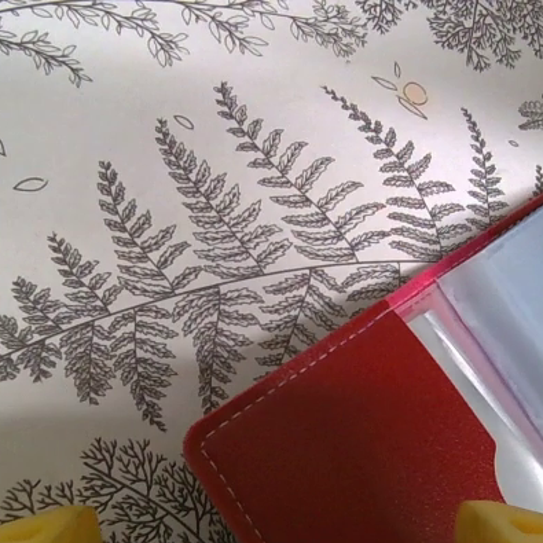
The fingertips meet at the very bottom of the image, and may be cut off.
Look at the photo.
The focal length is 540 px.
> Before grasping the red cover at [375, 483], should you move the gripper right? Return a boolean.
true
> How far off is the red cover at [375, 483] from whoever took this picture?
The depth is 10.8cm.
